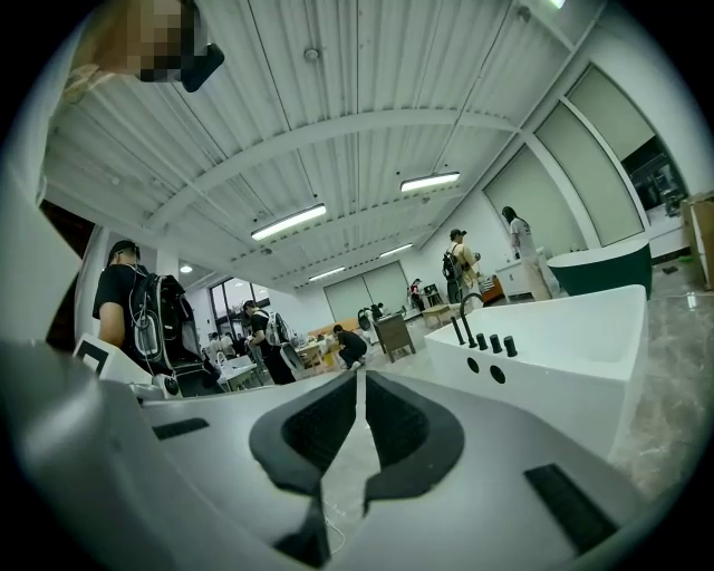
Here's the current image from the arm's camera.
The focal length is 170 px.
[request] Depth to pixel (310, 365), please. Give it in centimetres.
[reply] Its depth is about 450.2 cm.
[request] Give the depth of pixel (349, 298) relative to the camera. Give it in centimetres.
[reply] 518.1 cm from the camera.
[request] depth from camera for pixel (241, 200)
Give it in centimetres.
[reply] Approximately 185.8 cm.
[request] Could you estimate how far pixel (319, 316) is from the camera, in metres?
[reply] 5.110 m from the camera.
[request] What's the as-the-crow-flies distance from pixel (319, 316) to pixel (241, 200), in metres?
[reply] Looks like 3.885 m.
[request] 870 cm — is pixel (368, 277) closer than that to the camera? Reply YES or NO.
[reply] YES
